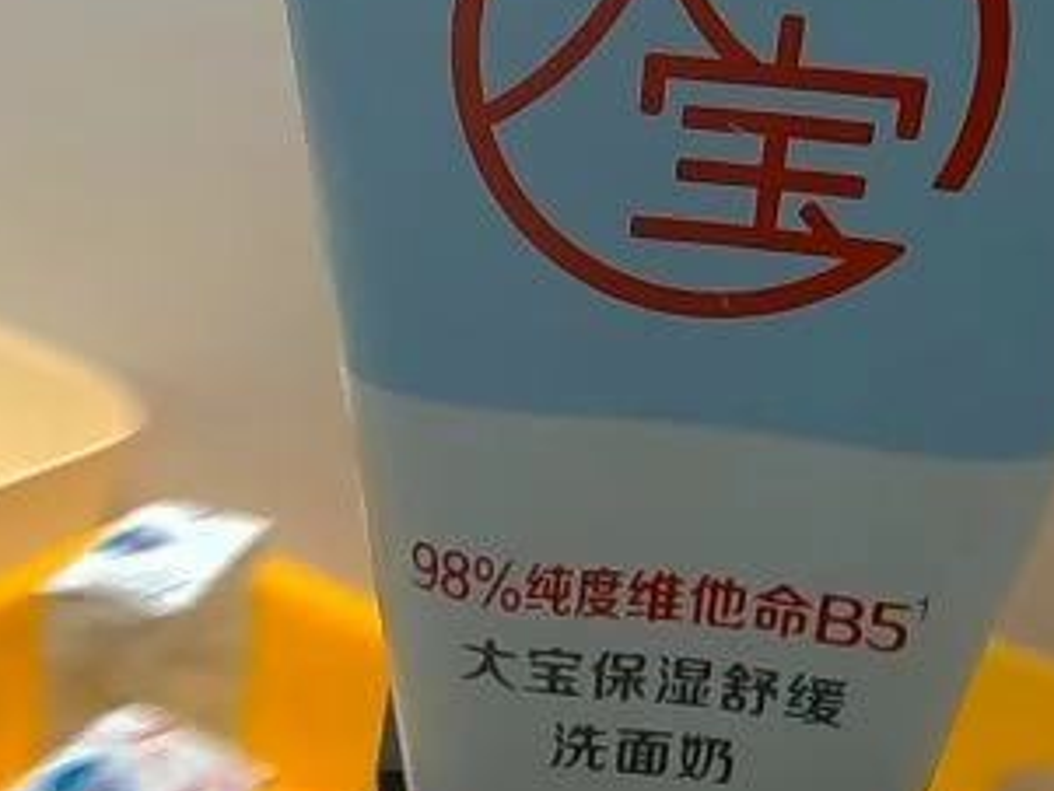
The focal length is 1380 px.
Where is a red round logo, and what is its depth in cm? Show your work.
Location: (768, 208)
Edge pixels: (453, 38), (1010, 38)
Size in pixels = 1010 − 453 = 557 px
Real size ≈ 3.0 cm
Depth = focal length × real size ÷ size in pixels = 1380 × 3.0 ÷ 557 = 7.4 cm
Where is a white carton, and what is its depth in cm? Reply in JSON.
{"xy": [148, 610], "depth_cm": 32.2}
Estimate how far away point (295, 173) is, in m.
0.475
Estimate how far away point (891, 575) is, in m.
0.097
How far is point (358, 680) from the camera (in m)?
0.422
